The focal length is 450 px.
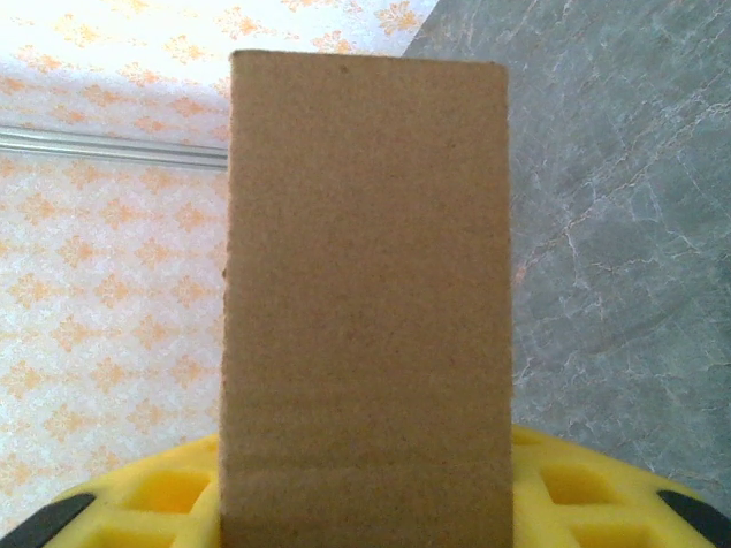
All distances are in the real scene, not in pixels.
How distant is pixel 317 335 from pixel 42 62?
75.5cm

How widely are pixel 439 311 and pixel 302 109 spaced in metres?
0.036

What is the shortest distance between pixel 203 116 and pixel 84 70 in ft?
0.586

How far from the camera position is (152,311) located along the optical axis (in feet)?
2.633

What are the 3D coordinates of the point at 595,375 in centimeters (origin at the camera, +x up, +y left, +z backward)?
(-7.1, -15.9, -30.8)

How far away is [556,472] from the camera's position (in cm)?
7.0

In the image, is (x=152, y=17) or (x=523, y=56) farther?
(x=152, y=17)

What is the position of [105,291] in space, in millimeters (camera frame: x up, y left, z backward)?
(-31, 453, -783)

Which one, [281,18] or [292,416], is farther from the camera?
[281,18]

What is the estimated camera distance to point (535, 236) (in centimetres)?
36.6

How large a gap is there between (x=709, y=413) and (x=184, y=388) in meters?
0.763

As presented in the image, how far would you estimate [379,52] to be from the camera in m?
0.614

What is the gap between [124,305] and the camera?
789 millimetres

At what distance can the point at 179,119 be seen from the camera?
76.1 centimetres

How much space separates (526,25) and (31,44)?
0.603 metres

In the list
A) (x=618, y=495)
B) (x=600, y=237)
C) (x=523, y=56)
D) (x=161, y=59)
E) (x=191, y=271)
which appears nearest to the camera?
(x=618, y=495)

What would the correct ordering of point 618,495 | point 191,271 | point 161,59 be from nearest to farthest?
point 618,495 < point 161,59 < point 191,271

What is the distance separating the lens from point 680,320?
0.829 ft

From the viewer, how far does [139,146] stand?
0.825 m

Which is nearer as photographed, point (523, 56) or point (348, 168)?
point (348, 168)

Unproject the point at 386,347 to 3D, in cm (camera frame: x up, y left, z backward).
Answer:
(-1.1, -0.3, -6.7)

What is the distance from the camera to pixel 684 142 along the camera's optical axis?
0.252 meters

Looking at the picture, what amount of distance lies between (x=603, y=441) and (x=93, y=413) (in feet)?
2.501
